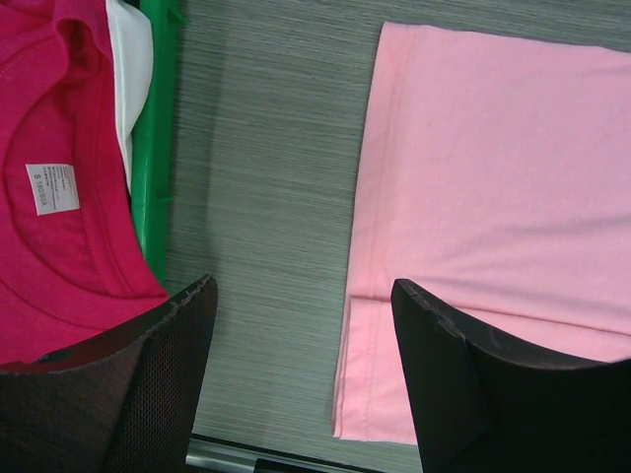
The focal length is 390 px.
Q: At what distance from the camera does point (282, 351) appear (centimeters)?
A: 31.7cm
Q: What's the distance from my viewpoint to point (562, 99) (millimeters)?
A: 272mm
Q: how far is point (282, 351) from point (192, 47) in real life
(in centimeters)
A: 24.3cm
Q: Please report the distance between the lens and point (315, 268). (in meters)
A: 0.304m
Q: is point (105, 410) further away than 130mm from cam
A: No
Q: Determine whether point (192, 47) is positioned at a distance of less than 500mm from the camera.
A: Yes
